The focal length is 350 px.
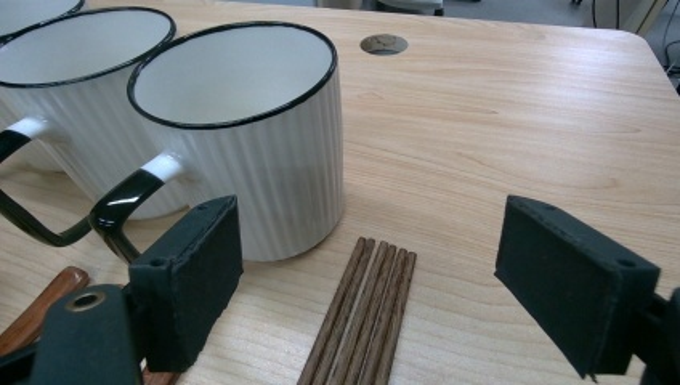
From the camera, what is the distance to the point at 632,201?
209mm

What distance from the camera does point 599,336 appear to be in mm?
65

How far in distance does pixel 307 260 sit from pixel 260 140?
0.087m

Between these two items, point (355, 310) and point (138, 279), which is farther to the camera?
point (355, 310)

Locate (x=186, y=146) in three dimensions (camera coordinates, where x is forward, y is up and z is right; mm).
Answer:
(125, 16, -55)

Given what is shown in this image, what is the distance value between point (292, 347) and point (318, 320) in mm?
17

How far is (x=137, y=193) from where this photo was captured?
12.0cm

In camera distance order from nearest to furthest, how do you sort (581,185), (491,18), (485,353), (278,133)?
(278,133) < (485,353) < (581,185) < (491,18)

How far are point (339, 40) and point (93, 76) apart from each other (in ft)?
0.904

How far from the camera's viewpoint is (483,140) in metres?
0.252

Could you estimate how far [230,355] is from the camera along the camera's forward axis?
15.9cm

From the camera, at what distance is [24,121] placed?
15.0cm

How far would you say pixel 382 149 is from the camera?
0.822 feet

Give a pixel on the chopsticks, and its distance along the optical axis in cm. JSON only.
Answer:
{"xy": [361, 320], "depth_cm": 16.3}

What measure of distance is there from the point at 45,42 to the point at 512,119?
30.5 cm

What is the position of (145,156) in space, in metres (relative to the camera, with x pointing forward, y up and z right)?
(0.177, 0.018, -0.099)

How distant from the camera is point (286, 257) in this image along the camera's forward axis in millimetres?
184

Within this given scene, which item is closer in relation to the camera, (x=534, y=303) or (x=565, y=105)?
(x=534, y=303)
